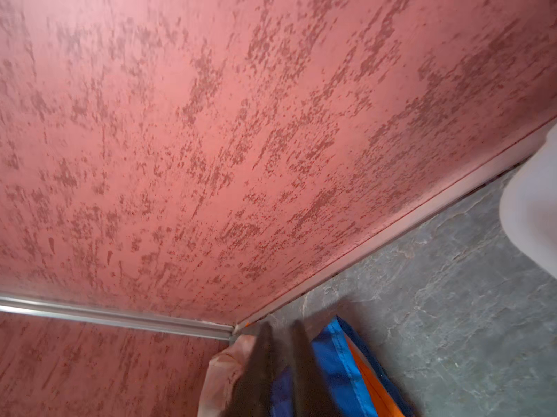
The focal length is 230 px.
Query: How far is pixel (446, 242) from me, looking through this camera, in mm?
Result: 293
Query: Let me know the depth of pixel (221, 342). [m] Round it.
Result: 0.83
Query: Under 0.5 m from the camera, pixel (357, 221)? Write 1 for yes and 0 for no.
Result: 1
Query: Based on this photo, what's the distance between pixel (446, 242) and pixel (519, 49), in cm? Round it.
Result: 19
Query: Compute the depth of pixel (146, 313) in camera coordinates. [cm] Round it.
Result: 72
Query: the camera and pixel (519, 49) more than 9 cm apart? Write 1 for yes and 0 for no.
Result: 1
